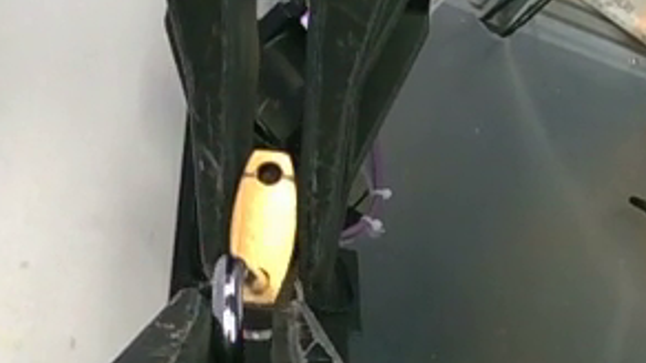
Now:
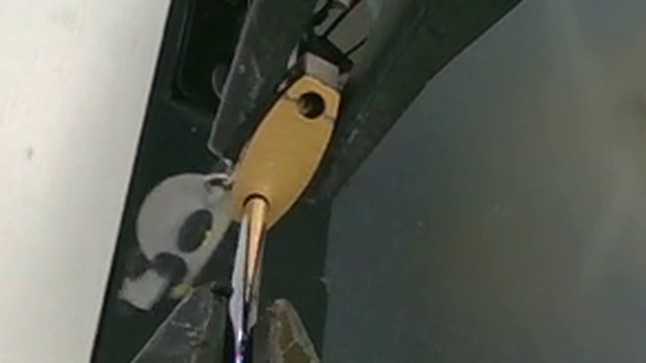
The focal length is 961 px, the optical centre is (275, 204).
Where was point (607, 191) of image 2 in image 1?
[608, 298]
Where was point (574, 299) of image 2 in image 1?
out of view
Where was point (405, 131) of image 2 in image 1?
[407, 273]
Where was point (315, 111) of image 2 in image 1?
moved
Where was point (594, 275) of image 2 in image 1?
out of view
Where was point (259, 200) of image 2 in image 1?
moved
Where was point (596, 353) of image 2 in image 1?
out of view
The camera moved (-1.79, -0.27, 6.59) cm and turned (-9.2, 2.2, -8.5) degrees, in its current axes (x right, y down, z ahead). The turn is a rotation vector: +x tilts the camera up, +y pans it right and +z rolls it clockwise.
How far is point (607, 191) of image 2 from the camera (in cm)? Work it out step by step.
Match in image 1: (608, 298)
Lens distortion: small
With the camera's turn undone = (608, 298) rotated by (9.2, -2.2, 8.5) degrees = (559, 188)
Disparity in x = 559 − 607 = -48 px
Pixels from centre = 559 − 275 = 284 px
Depth = (focal length × move right − pixels from centre × move ahead) ÷ disparity = (961 × (-1.79) − 284 × 6.59) ÷ (-48) = (-1720.19 − 1871.56) ÷ (-48) = -3591.75 ÷ (-48) = 74.8 cm
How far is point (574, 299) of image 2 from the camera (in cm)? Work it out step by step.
Match in image 1: out of view, so can't triangulate
Estimated depth ≈ 68.8 cm
